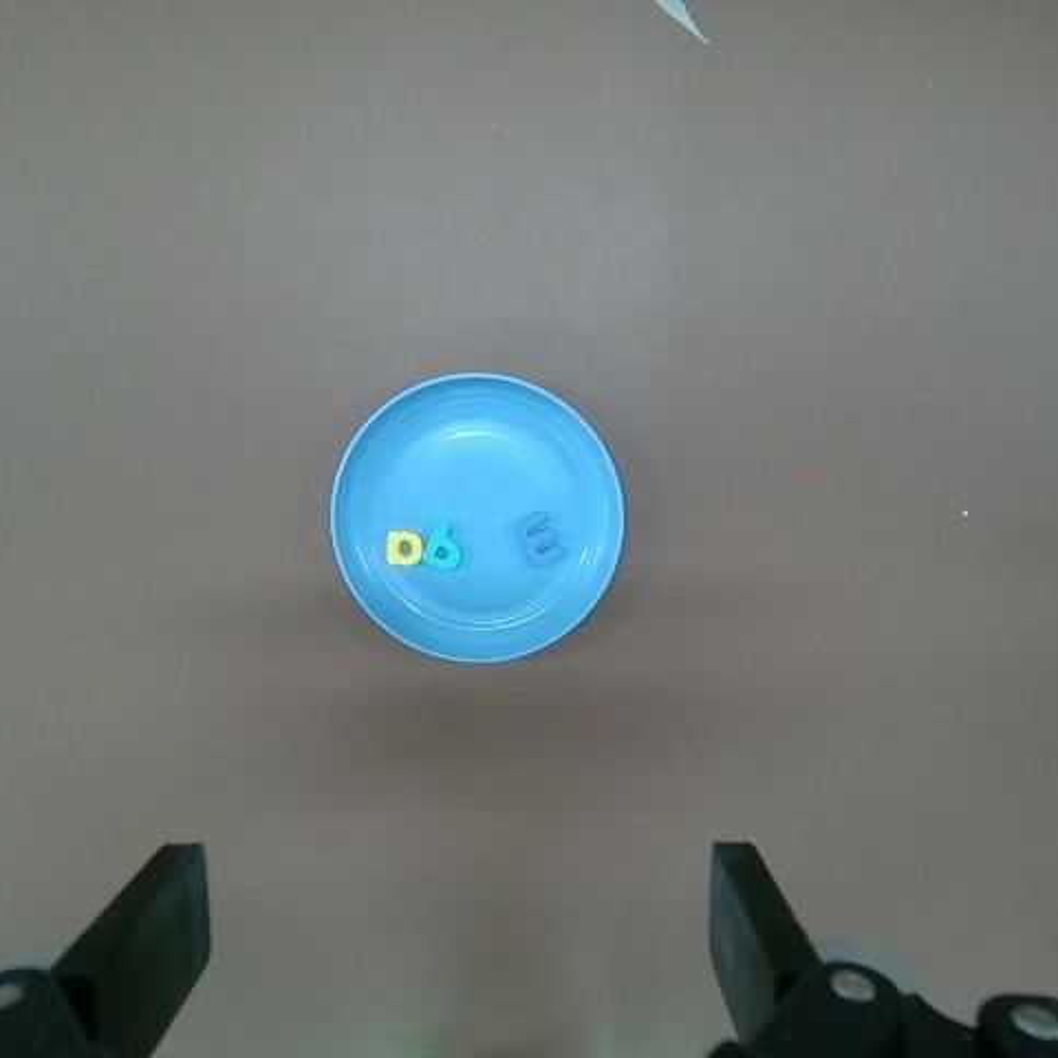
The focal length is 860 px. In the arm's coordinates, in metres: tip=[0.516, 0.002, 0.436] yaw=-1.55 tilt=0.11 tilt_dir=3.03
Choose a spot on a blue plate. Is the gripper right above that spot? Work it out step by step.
Blue plate: at (477, 490)
Going straight down, the gripper lands at: (509, 504)
Gap right in the picture ≈ -0.023 m
Gap up in the picture ≈ 0.010 m
Picture right, in the arm's axes = (cos(yaw), sin(yaw)) = (cos(-1.55), sin(-1.55)) = (0.021, -1.000)
Picture up, in the arm's axes = (-sin(yaw), cos(yaw)) = (1.000, 0.021)
Move = gap right × picture right + gap up × picture up = -0.023 × (0.021, -1.000) + 0.010 × (1.000, 0.021) = (0.010, 0.023) m
New position = tip + move = (0.516, 0.002) + (0.010, 0.023) = (0.526, 0.025) m
Distance to move = √(0.010² + 0.023²) = 0.025 m
Lined up (within 0.02 m)? 0.025 ≥ 0.02, so no
